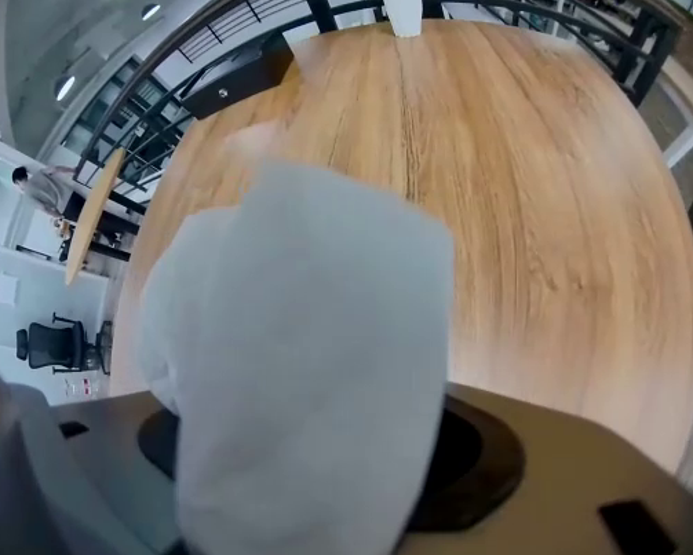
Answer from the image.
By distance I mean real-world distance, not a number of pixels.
Q1. Between the point at x=177, y=148 and the point at x=287, y=97, how far is it?
A1. 12.9 inches

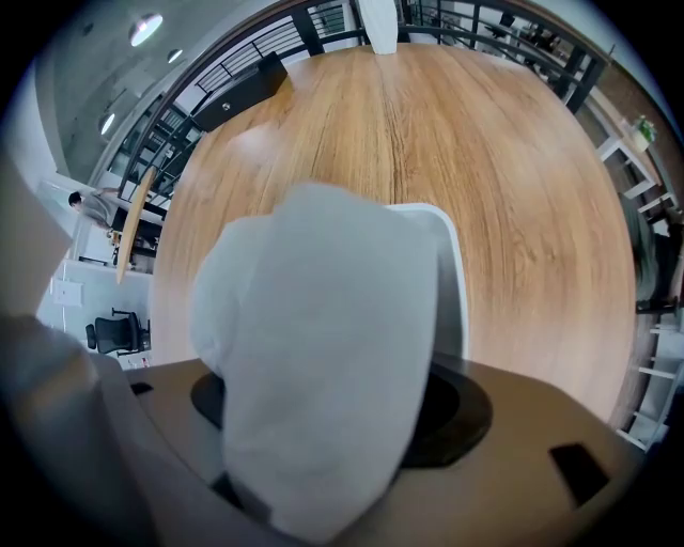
Q2. Between the point at x=300, y=126 and the point at x=381, y=126, how far is it?
A2. 4.7 inches

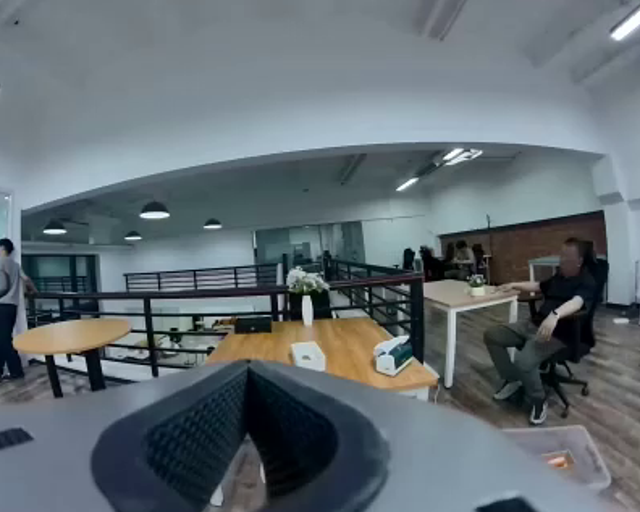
Q3. Between the packet located at x=393, y=352 and the point at x=131, y=170, how far is it?
A3. 103.3 inches

